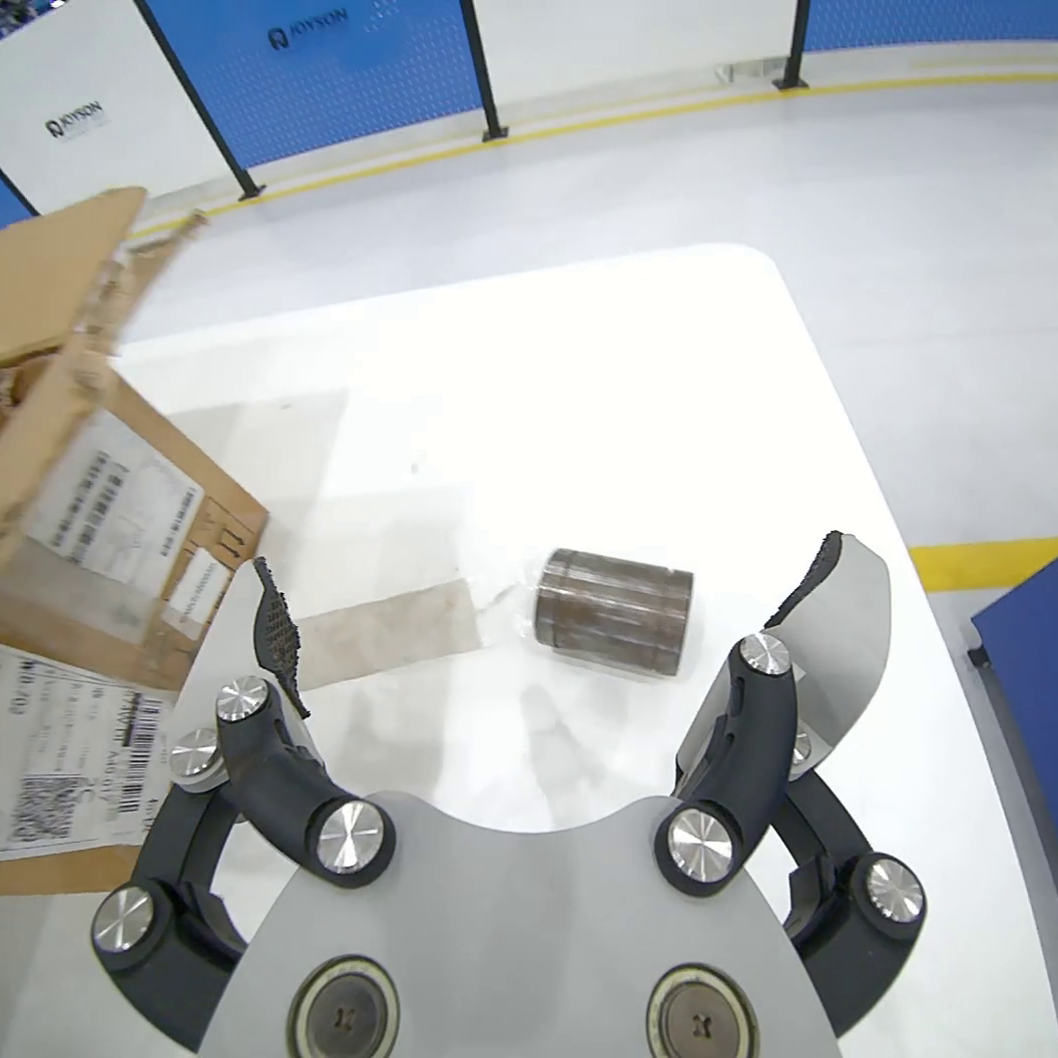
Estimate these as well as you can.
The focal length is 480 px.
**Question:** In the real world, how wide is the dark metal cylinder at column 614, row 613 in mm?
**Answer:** About 72 mm, judging by the image.

